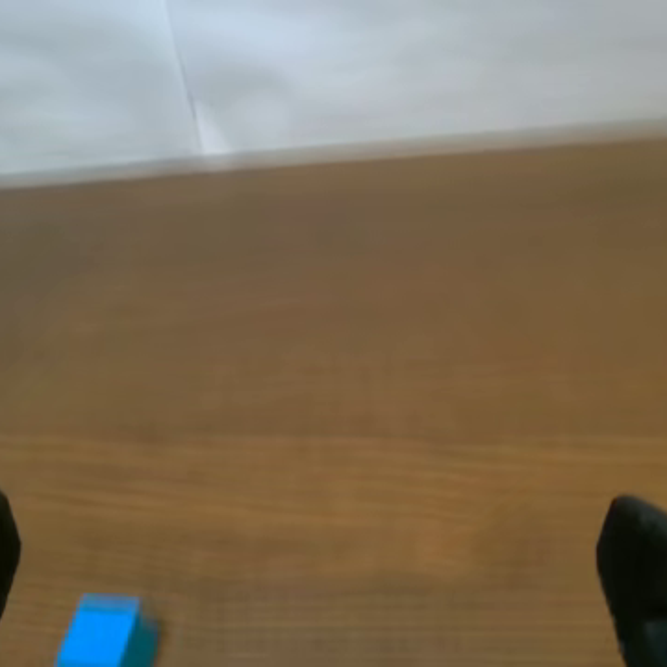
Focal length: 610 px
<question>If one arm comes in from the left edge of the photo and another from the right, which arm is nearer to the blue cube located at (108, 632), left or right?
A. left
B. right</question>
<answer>A.</answer>
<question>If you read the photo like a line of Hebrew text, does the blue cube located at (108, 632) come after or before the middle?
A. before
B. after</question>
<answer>B.</answer>
